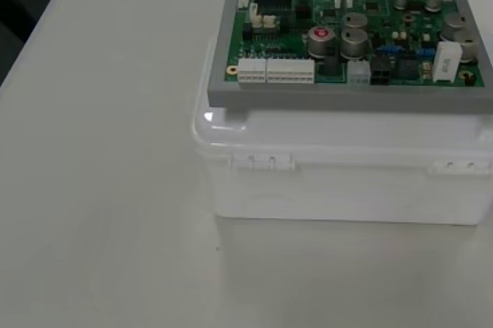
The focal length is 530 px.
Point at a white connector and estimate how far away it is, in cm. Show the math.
Location: (276, 71)
Opposite edges: (267, 70), (314, 70)
Apparent size = 314 - 267 = 47 px
Physical size ~ 3.1 cm
Depth = focal length * physical size / apparent size = 530 * 3.1 / 47 = 35.0 cm
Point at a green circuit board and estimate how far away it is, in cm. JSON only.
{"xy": [272, 18], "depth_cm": 39.3}
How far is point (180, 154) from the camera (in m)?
0.507
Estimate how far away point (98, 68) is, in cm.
58.8
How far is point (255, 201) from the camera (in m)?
0.425
